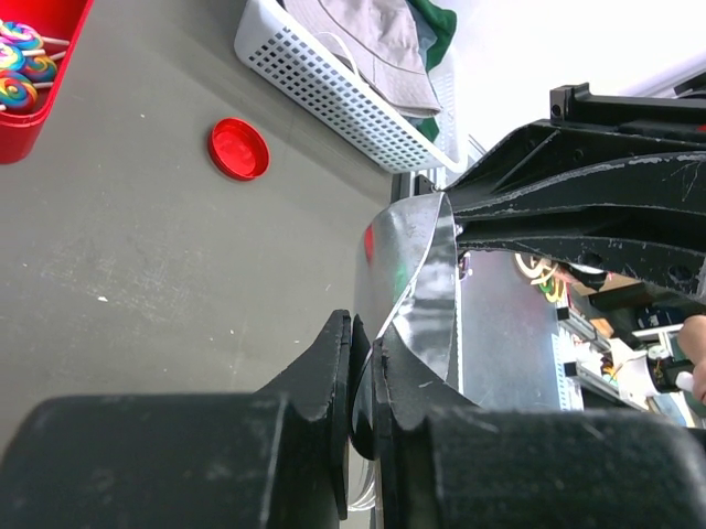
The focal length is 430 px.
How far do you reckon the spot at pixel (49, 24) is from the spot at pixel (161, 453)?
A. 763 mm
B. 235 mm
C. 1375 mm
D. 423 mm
D

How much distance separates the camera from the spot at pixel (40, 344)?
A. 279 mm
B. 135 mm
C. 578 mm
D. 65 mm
A

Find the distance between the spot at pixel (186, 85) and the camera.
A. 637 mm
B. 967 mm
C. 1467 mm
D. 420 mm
D

